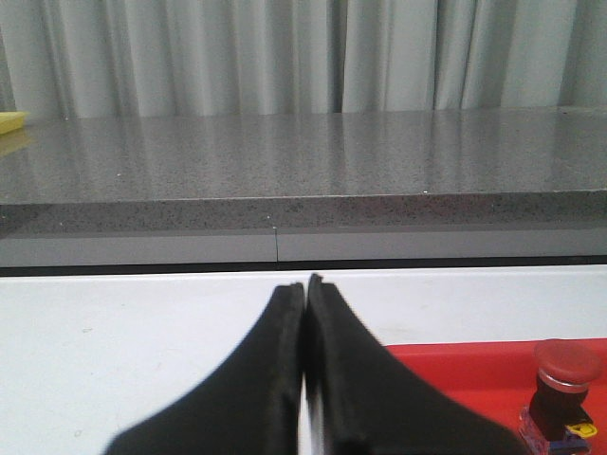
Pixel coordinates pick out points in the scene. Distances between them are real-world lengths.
(1) I want to know how far the spot at x=395, y=366 is from the spot at x=529, y=191.
Solution: 0.519 m
(2) Estimate the distance between the camera and the spot at x=529, y=191.
Solution: 0.534 m
(3) Where along the depth axis is the spot at x=382, y=48, counting from the camera?
Solution: 1.029 m
(4) Which has the larger distance to the camera, the spot at x=163, y=309 or the spot at x=9, y=81?
Solution: The spot at x=9, y=81
(5) From the camera's point of view, which is nearer: the spot at x=55, y=234 or the spot at x=194, y=93?
Solution: The spot at x=55, y=234
(6) From this vantage point, how far off is the spot at x=395, y=366?
Solution: 0.078 m
